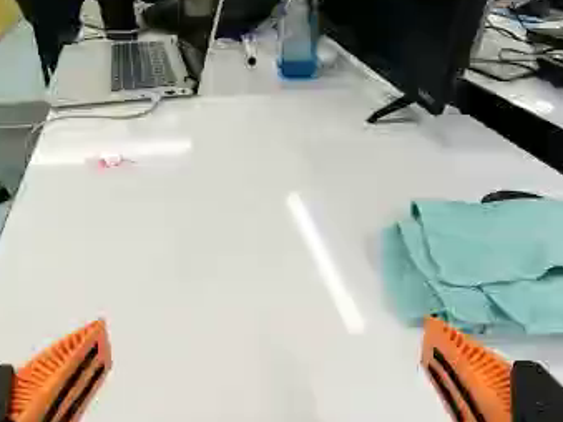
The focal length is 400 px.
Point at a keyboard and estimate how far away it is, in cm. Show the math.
Pixel: (138, 62)
Edge pixels: (112, 66), (170, 66)
Size in pixels = 170 - 112 = 58 px
Actual size ≈ 10.3 cm
Depth = focal length × actual size / size in pixels = 400 × 10.3 / 58 = 71.0 cm
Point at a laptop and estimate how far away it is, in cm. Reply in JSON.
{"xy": [98, 70], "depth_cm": 69.0}
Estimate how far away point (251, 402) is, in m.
0.234
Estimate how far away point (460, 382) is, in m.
0.145
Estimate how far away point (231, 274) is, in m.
0.322
